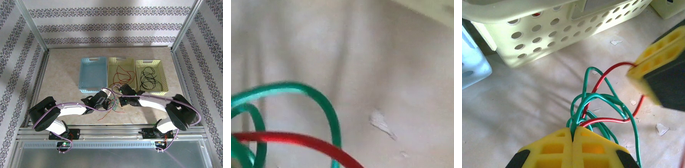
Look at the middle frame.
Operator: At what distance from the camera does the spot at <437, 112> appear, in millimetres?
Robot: 104 mm
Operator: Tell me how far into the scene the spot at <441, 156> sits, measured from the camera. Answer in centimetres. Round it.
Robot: 10 cm
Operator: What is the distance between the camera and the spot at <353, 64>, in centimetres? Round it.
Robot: 11 cm
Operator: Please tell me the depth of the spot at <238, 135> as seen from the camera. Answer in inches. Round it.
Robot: 4 in
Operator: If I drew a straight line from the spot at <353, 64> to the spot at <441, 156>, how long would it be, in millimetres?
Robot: 47 mm
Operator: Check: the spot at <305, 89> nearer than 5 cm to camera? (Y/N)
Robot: N
